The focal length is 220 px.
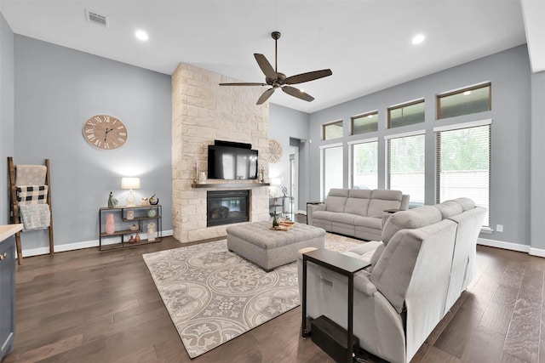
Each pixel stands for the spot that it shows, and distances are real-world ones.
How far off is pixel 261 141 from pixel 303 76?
269cm

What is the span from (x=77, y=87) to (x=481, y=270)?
6.80 m

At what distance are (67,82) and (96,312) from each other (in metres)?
3.82

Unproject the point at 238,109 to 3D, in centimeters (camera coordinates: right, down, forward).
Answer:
(-79, -165, 508)

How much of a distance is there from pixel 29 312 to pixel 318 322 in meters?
2.58

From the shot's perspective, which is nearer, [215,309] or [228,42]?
[215,309]

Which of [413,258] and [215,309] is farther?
[215,309]

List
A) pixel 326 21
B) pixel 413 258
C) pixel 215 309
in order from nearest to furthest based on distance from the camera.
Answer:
pixel 413 258
pixel 215 309
pixel 326 21

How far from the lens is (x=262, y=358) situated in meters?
1.51

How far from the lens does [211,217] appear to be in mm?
4770

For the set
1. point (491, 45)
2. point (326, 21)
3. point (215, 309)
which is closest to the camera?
point (215, 309)

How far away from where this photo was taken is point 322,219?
16.7 feet

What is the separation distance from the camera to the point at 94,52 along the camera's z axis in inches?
154

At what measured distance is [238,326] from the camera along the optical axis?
1.83 m

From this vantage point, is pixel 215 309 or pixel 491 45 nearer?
pixel 215 309

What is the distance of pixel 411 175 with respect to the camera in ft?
16.8

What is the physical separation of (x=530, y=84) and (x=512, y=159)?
48.0 inches

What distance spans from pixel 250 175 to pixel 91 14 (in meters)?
3.62

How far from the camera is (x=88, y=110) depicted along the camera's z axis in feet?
12.9

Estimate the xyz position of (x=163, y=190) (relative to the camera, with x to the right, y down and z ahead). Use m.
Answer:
(-2.29, 0.20, 4.66)

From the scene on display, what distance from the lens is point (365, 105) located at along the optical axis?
5.94 meters

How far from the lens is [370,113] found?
5953 millimetres

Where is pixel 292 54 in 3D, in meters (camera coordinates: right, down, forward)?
(0.36, -2.25, 3.96)
